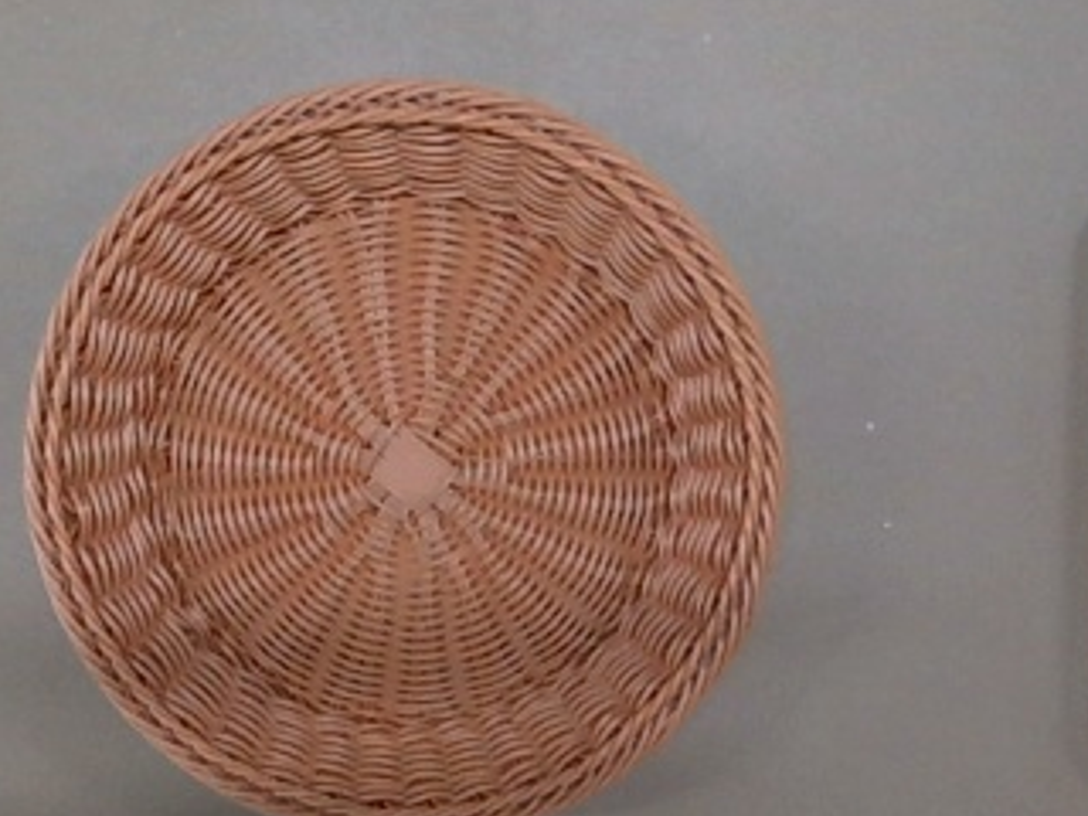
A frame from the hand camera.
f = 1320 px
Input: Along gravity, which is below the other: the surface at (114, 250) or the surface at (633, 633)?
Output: surface at (633, 633)
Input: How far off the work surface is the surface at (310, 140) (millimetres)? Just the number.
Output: 46
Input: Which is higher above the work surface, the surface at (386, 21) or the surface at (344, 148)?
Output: surface at (344, 148)
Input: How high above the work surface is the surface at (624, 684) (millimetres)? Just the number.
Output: 37
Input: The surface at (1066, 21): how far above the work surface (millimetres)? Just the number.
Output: 0
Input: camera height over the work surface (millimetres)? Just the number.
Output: 562
